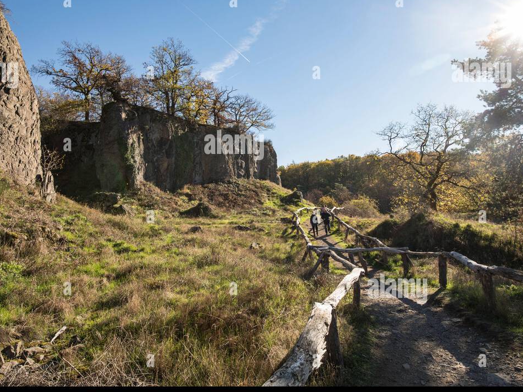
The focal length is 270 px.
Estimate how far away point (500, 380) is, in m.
3.65
